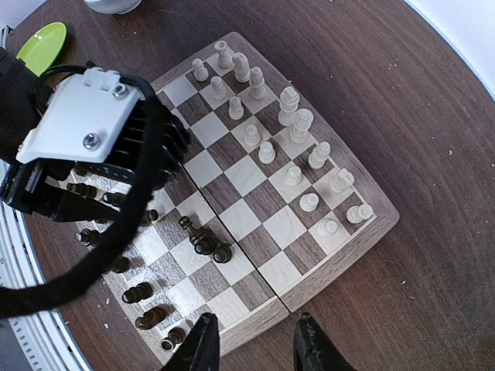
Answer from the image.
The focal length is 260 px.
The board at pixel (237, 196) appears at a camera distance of 24.5 cm.
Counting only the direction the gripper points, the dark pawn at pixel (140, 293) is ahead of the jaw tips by 9.0 cm.
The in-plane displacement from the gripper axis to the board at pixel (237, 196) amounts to 1.5 cm left and 2.3 cm down.
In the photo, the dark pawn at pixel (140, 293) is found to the left of the gripper.
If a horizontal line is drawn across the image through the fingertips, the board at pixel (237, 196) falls above it.
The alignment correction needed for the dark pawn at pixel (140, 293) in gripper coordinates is 10.3 cm left and 8.9 cm down.
